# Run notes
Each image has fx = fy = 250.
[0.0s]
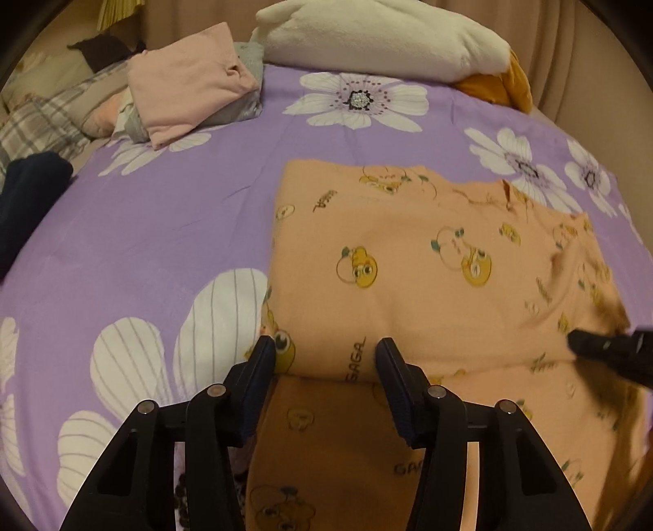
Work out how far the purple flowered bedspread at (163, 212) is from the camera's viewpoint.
0.184 metres.

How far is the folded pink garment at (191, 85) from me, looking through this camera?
0.267 metres.

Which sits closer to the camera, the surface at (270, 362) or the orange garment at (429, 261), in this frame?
The surface at (270, 362).

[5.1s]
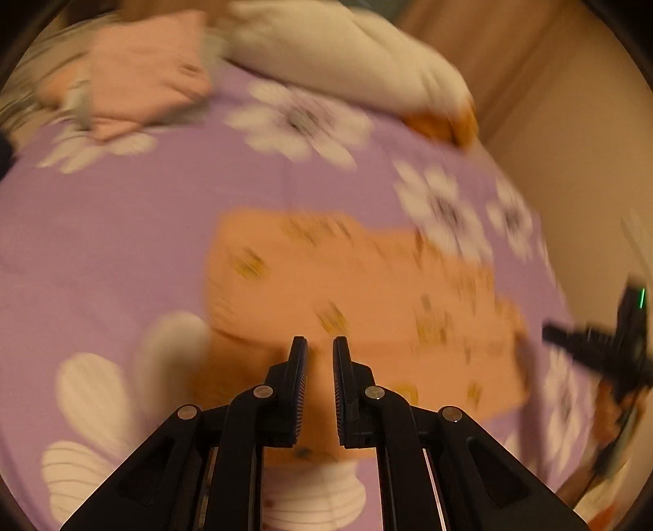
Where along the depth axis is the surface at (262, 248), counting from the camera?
0.209 metres.

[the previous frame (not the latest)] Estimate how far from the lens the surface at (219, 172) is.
0.221 metres.

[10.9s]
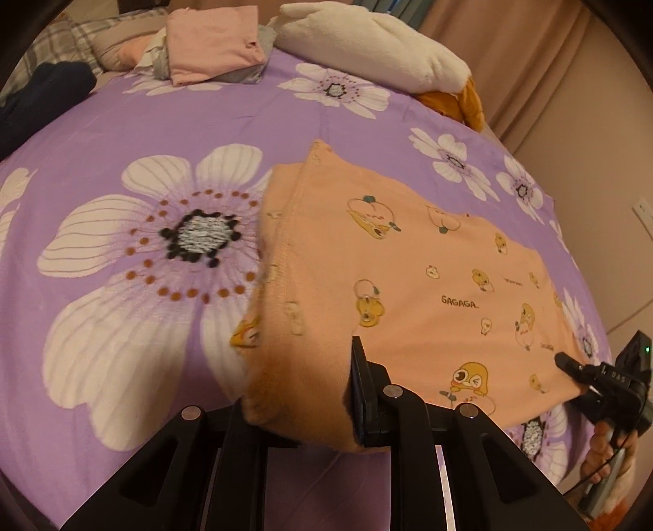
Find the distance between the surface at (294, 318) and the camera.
0.102 metres.

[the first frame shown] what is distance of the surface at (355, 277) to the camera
0.129 metres.

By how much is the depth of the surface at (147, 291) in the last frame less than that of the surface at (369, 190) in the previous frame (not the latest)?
0.227 metres.

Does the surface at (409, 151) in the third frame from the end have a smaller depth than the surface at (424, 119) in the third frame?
Yes.

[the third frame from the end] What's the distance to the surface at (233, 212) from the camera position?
0.180 metres.

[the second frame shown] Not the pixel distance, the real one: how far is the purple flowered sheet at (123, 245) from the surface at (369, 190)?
0.306 metres.

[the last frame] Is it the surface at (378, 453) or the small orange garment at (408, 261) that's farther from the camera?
The small orange garment at (408, 261).

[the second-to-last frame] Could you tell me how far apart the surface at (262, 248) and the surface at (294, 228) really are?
0.041 metres.

